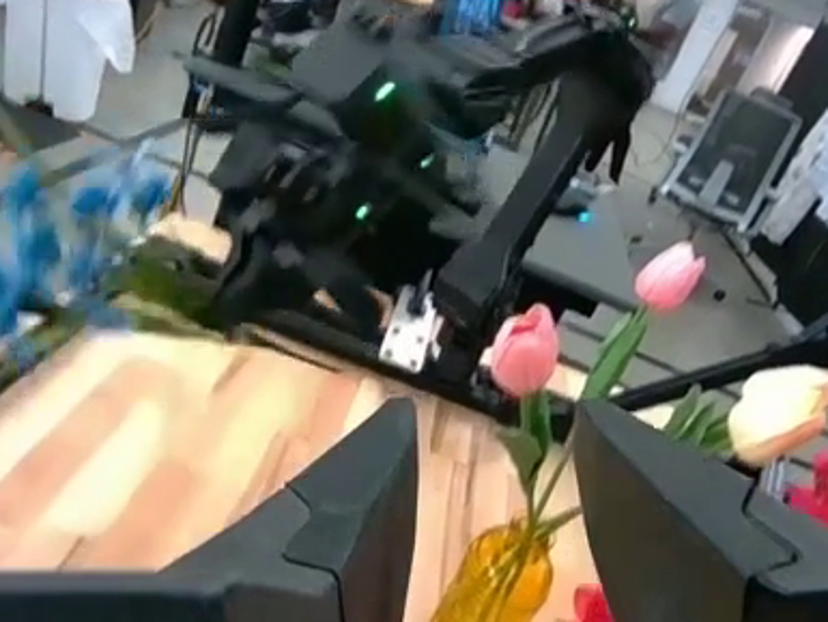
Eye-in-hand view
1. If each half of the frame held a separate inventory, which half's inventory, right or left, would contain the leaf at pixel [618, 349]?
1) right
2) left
1) right
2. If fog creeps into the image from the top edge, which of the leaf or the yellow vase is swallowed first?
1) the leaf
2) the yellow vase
1) the leaf
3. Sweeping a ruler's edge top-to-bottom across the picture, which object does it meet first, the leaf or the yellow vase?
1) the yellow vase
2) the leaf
2) the leaf
